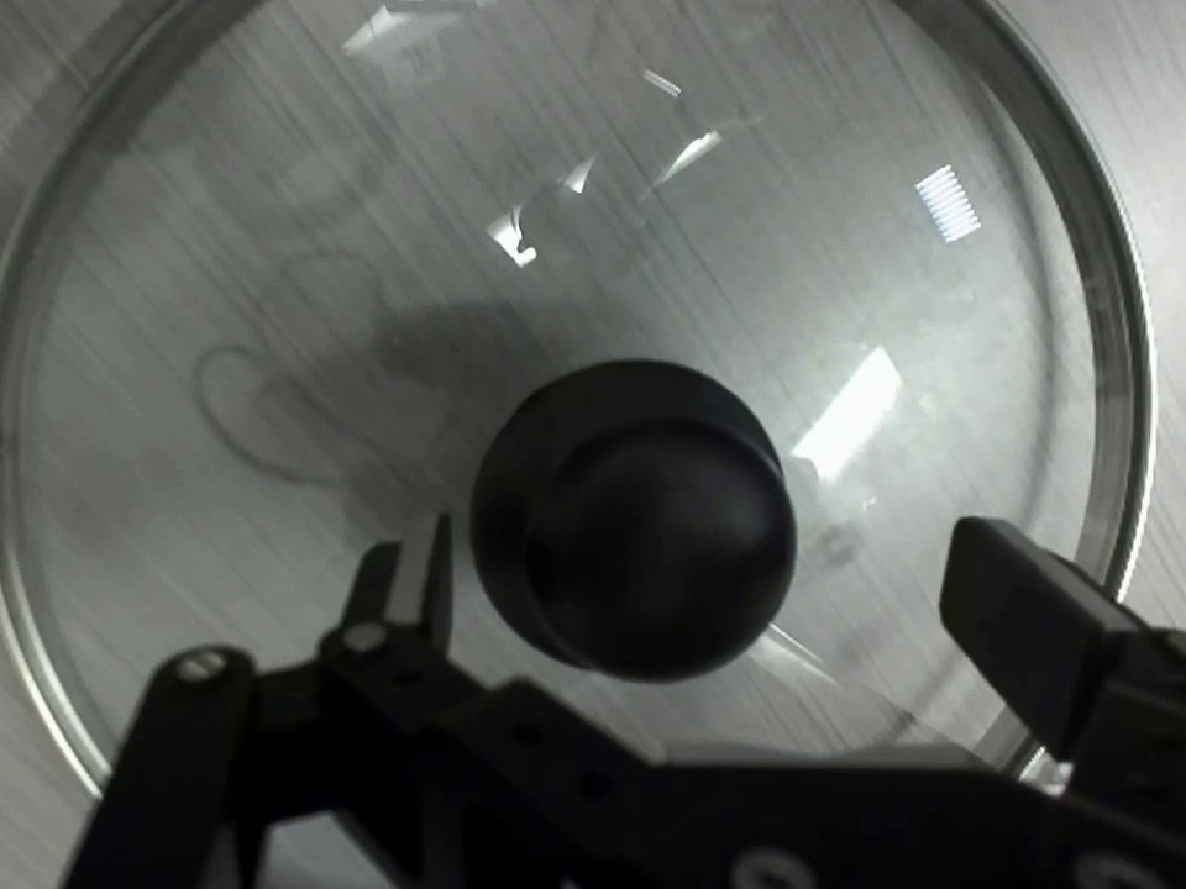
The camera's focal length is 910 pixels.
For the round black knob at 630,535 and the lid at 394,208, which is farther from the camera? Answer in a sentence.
Of the round black knob at 630,535 and the lid at 394,208, the one sitting further away is the lid.

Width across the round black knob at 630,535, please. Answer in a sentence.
The real width of the round black knob at 630,535 is roughly 5.6 centimeters.

